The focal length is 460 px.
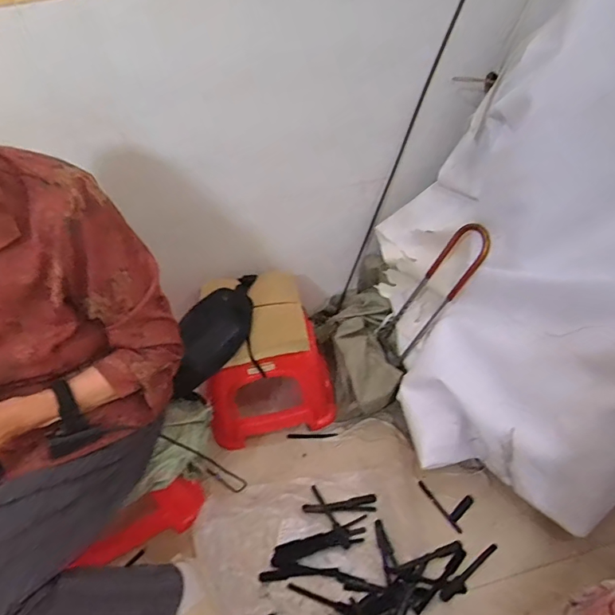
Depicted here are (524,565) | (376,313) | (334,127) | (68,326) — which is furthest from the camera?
(376,313)

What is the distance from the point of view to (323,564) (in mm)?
910

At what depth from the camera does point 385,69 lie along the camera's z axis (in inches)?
39.84

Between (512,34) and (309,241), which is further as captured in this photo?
(309,241)

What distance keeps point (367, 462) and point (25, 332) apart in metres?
0.76

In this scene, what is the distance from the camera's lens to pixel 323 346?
125.4 centimetres

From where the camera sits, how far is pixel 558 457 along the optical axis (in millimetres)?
883

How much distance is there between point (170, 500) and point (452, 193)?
1003 mm

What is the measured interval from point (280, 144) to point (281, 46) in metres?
0.22

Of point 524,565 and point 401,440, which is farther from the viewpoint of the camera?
point 401,440

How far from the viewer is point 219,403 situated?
3.565ft

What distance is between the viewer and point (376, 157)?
114.3 cm

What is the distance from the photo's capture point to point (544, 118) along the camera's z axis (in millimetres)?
801

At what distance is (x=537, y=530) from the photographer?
0.94 metres

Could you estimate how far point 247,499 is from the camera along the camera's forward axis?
1.01 meters

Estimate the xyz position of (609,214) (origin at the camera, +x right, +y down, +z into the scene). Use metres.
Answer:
(0.633, -0.194, 0.962)

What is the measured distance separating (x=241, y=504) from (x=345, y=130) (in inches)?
35.14

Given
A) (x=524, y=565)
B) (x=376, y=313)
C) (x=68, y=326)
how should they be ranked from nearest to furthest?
(x=68, y=326)
(x=524, y=565)
(x=376, y=313)

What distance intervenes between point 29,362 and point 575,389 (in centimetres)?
93.7

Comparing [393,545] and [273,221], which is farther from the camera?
[273,221]

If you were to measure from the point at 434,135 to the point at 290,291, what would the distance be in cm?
51.8

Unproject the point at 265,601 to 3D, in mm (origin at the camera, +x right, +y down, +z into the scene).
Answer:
(-79, 553, 864)

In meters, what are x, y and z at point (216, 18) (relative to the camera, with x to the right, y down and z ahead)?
(-0.177, -0.560, 0.891)
